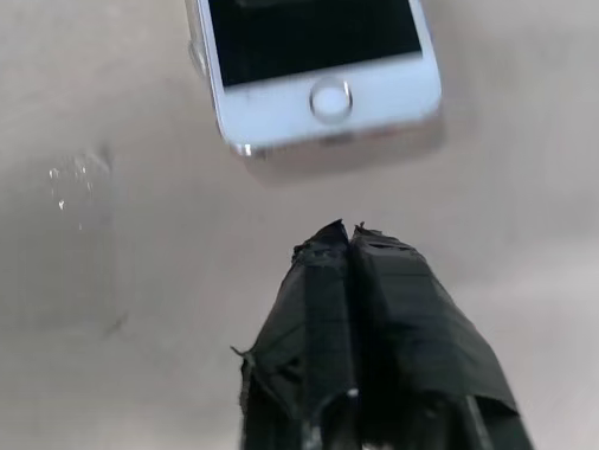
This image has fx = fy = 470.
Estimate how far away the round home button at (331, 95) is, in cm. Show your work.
True size ~ 1.0 cm
Opposite edges: (331, 79), (331, 122)
Size in pixels = 122 - 79 = 43 px
Depth = focal length * true size / size in pixels = 470 * 1.0 / 43 = 10.9 cm
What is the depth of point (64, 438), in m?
0.116
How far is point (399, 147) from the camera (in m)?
0.130
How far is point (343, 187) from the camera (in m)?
0.127
